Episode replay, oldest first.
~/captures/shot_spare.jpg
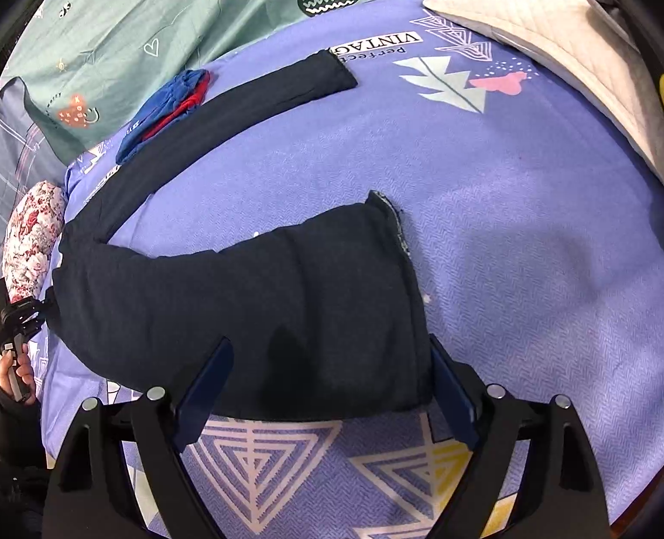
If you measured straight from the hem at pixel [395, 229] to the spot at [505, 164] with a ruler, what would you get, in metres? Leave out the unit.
0.112

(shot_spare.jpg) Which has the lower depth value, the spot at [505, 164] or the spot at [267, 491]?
spot at [267, 491]

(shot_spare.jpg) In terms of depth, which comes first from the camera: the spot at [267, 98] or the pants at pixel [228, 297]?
pants at pixel [228, 297]

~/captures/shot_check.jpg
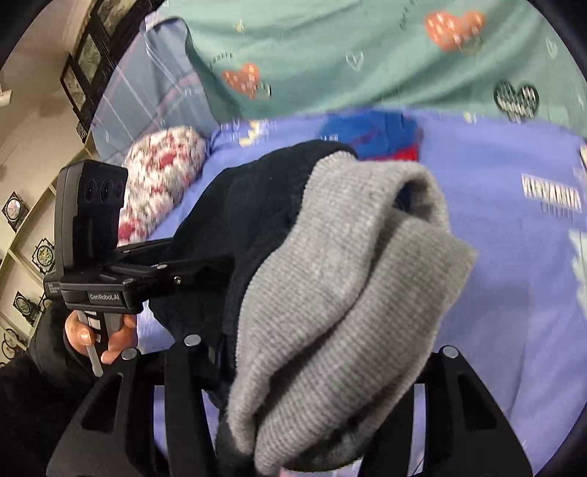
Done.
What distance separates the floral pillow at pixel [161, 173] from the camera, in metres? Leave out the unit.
0.624

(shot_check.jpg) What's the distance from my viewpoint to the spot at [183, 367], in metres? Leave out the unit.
0.061

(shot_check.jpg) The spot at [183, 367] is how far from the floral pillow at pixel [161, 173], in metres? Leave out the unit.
0.727

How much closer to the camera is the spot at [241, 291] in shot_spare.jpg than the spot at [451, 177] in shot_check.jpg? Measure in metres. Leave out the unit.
0.151

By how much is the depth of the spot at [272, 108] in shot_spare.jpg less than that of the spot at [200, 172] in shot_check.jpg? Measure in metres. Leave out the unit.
0.457

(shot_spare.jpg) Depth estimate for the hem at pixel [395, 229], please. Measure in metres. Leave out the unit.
0.150

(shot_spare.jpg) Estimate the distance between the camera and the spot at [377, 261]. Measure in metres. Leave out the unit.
0.142

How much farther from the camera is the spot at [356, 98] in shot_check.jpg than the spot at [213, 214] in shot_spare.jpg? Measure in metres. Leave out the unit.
0.244

